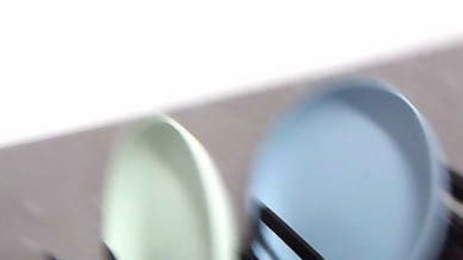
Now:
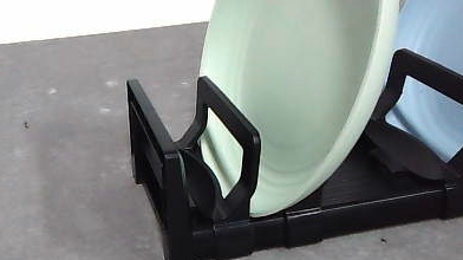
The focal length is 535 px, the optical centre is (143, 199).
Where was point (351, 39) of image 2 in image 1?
[206, 248]
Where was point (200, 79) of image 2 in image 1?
[100, 244]
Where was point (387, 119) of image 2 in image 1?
[257, 257]
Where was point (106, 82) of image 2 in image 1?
[30, 207]
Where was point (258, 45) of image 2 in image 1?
[148, 214]
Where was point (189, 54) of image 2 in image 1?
[102, 168]
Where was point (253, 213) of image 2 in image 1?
out of view
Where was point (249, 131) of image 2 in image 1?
out of view
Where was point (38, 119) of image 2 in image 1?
out of view
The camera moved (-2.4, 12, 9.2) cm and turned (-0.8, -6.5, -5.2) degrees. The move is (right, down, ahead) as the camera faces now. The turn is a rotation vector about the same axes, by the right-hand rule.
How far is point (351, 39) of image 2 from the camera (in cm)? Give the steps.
Match in image 1: (206, 248)
Lens distortion: small
Corrected for the turn = (206, 248) rotated by (0.8, 6.5, 5.2) degrees = (264, 250)
Disparity in y = 250 − 39 = 211 px
Pixels from centre = 250 − 199 = 51 px
Depth = (focal length × move down − pixels from centre × move ahead) / disparity = (535 × 12 − 51 × 9.2) / 211 = (6420 − 469.2) / 211 = 5950.8 / 211 = 28.2 cm
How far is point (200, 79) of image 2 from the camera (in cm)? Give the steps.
Match in image 1: (100, 244)
Lens distortion: small
Corrected for the turn = (100, 244) rotated by (0.8, 6.5, 5.2) degrees = (157, 235)
Disparity in y = 235 − 79 = 156 px
Pixels from centre = 235 − 199 = 36 px
Depth = (focal length × move down − pixels from centre × move ahead) / disparity = (535 × 12 − 36 × 9.2) / 156 = (6420 − 331.2) / 156 = 6088.8 / 156 = 39.0 cm
